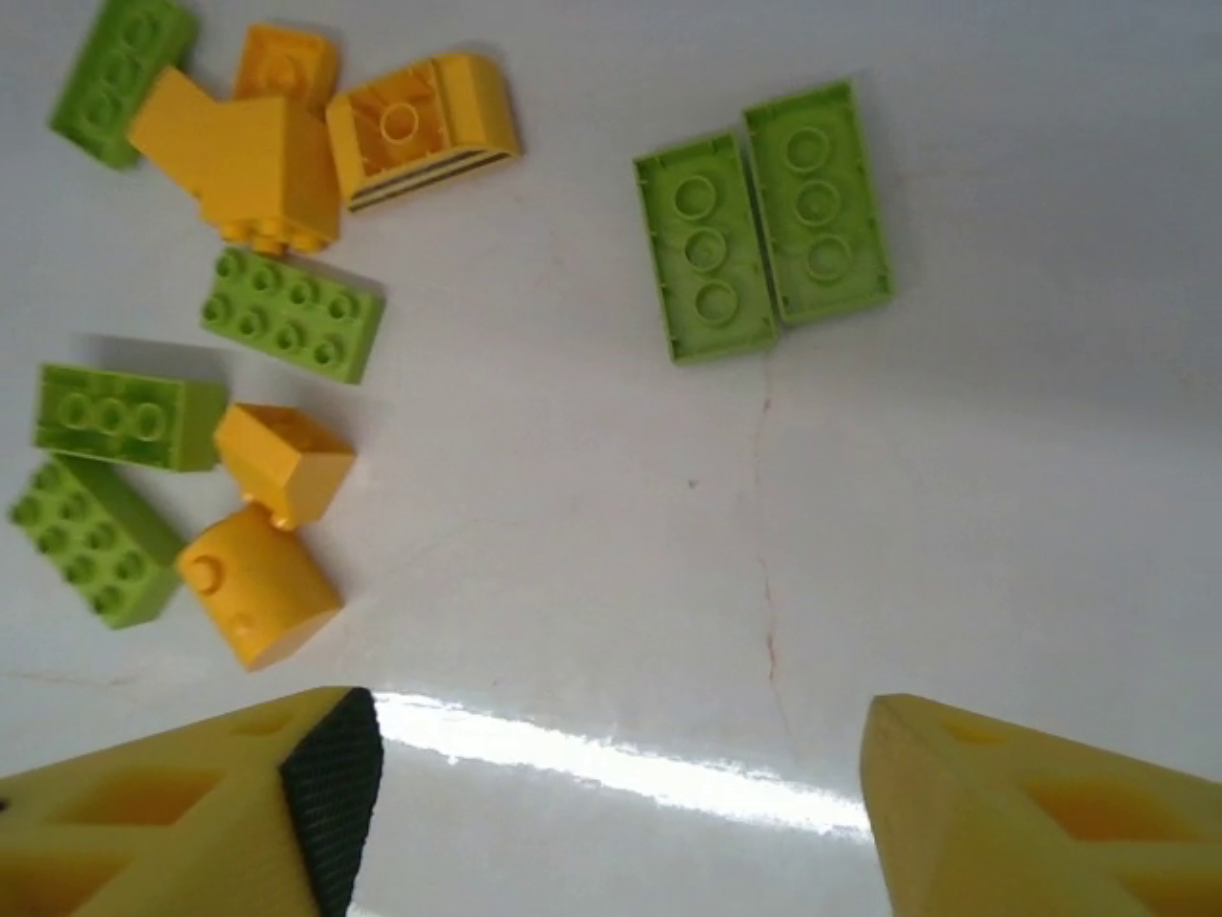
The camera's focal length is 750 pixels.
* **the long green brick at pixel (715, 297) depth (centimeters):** 22
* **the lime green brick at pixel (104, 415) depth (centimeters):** 27
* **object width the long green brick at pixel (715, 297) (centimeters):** 3
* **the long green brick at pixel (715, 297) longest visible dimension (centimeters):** 6
